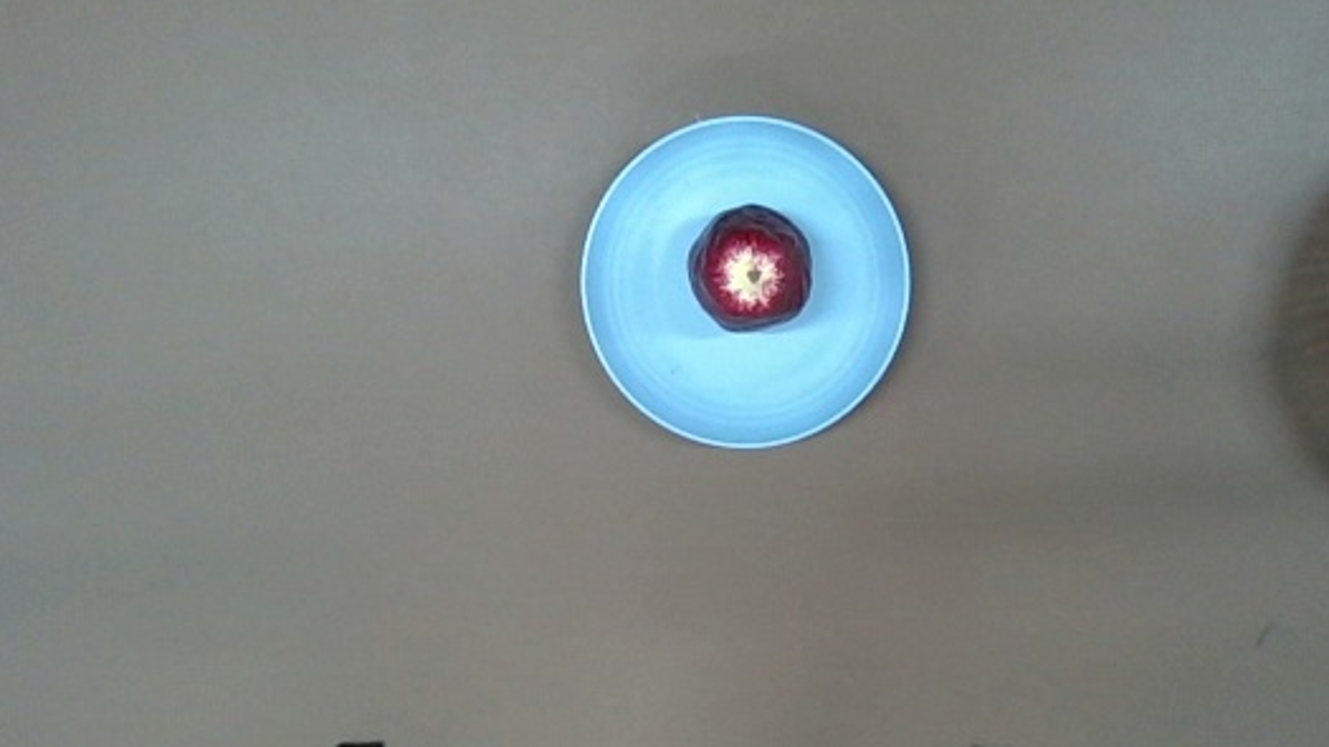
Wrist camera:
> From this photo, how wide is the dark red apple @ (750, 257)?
0.066 m.
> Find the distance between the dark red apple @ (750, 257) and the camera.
0.527 m.
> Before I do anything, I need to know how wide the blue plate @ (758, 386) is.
0.199 m.
